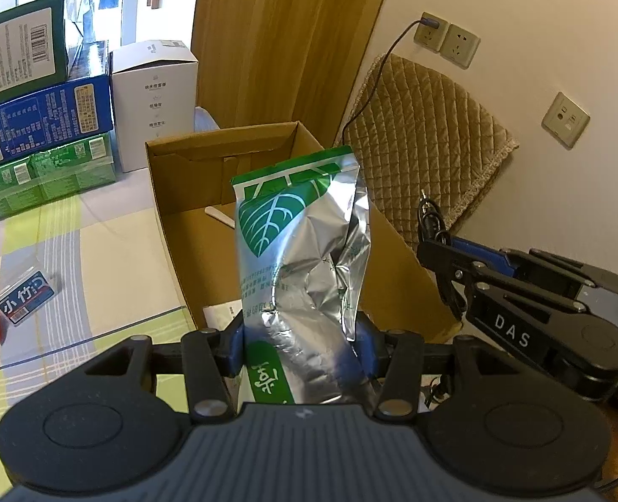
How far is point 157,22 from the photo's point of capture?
55.7 cm

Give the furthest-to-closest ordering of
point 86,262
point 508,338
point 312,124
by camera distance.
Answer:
point 312,124 → point 86,262 → point 508,338

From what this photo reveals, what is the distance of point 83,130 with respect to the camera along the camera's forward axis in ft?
1.04

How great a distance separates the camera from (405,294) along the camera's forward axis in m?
0.32

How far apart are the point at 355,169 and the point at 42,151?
0.42 metres

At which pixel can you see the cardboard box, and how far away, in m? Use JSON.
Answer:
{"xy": [175, 233], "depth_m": 0.393}

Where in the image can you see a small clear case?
(25, 293)

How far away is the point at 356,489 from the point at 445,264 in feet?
0.58

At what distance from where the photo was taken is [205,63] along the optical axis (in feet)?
1.67

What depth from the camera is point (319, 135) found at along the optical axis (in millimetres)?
882

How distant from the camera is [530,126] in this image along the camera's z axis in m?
0.48

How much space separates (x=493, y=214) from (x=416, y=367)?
2.245ft

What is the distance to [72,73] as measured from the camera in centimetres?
27.1

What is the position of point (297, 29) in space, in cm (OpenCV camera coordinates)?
(-2.4, -47.4, 55.9)

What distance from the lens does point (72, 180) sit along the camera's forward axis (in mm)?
353

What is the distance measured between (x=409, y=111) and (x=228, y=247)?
0.51 metres

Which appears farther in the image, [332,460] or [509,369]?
[509,369]

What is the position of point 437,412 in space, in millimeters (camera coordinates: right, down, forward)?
(27, 35, 57)

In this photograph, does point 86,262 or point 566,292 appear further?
point 86,262
